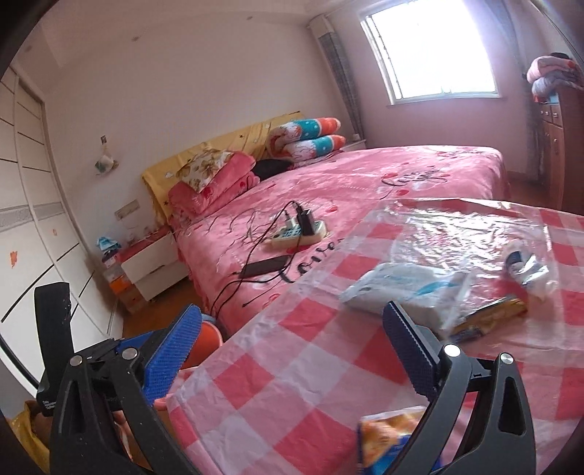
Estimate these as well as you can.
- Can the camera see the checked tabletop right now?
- No.
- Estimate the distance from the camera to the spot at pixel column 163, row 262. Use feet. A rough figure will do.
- 5 feet.
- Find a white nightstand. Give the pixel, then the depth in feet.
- column 153, row 263, 5 feet
